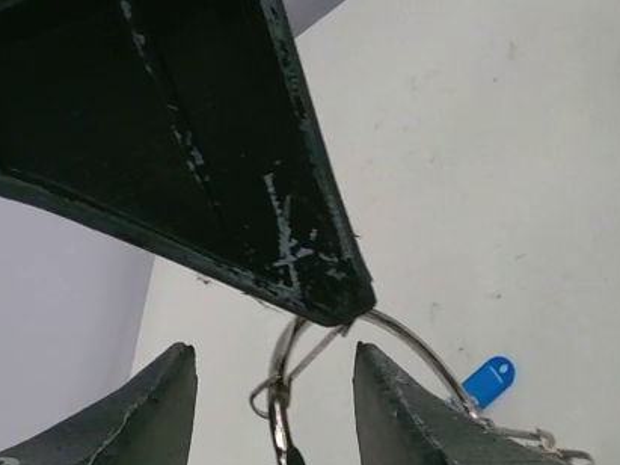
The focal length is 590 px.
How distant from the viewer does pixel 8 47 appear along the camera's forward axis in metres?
0.101

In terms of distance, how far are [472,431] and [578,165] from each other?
0.340 m

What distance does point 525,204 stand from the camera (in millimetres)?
406

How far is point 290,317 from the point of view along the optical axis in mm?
541

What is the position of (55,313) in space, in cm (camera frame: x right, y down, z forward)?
(-32.2, 10.1, 72.2)

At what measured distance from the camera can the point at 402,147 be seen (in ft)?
1.711

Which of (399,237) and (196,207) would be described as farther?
(399,237)

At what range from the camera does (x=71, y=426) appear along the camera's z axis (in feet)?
0.284

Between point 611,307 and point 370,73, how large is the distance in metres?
0.346

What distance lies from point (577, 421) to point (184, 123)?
0.300 m

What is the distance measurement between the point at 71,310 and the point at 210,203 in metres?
0.694

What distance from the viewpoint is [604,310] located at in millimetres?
339

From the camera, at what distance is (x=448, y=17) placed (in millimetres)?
542

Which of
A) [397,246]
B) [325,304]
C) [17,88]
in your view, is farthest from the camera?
[397,246]

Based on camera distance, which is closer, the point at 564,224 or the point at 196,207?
the point at 196,207

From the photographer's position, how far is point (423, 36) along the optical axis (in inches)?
22.00

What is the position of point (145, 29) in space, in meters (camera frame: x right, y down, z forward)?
(-0.029, -0.035, 0.104)

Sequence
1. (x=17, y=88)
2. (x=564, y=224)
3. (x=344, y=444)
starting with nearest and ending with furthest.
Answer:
1. (x=17, y=88)
2. (x=564, y=224)
3. (x=344, y=444)

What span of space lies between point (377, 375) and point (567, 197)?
310 millimetres

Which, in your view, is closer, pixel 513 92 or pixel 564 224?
pixel 564 224

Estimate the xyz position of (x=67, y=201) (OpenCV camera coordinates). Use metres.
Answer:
(-0.045, -0.006, 0.107)

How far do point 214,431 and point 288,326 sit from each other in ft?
0.489

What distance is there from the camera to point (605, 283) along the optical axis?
0.344m
